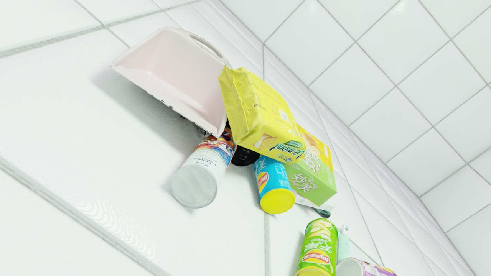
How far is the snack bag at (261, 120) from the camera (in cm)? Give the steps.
Edges: (240, 67), (281, 162)
True span parallel to the image plane ≈ 21.5 cm
Apparent span = √((281 - 240)² + (162 - 67)²) = 103 px
Focal length ≈ 350 px
Distance = focal length × true span / apparent span = 350 × 21.5 / 103 = 73.1 cm
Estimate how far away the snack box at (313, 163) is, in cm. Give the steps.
Edges: (297, 124), (319, 206)
True span parallel to the image plane ≈ 22.3 cm
Apparent span = √((319 - 297)² + (206 - 124)²) = 85 px
Distance = focal length × true span / apparent span = 350 × 22.3 / 85 = 91.8 cm
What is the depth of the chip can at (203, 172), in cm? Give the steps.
Edges: (231, 133), (175, 199)
True span parallel to the image plane ≈ 15.2 cm
Apparent span = √((231 - 175)² + (199 - 133)²) = 87 px
Distance = focal length × true span / apparent span = 350 × 15.2 / 87 = 61.1 cm
